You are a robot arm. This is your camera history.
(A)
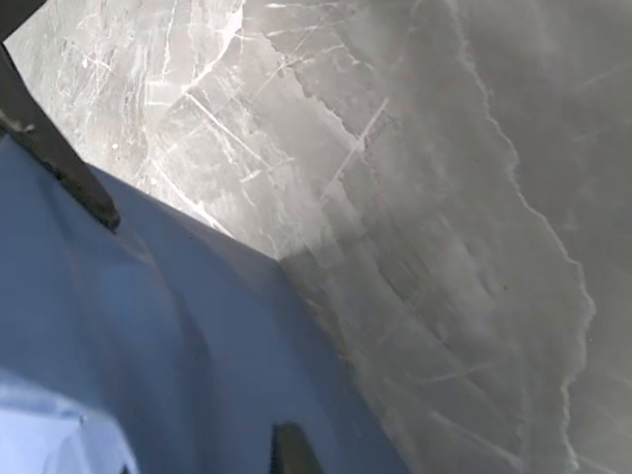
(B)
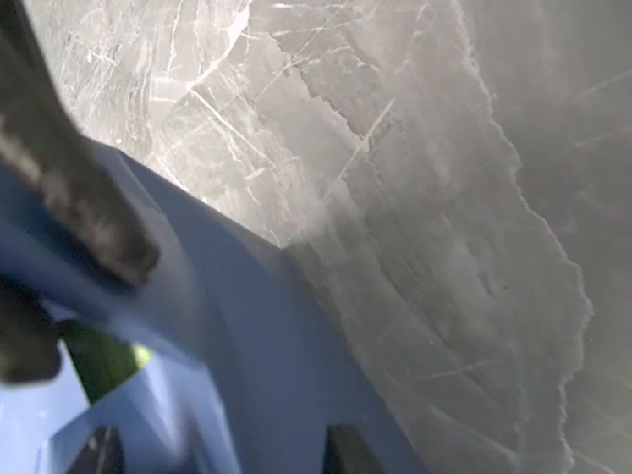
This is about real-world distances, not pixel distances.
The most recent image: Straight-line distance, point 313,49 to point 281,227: 8 cm.
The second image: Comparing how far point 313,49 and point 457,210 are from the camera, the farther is point 313,49.
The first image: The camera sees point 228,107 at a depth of 28 cm.
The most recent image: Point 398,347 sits 23 cm from the camera.
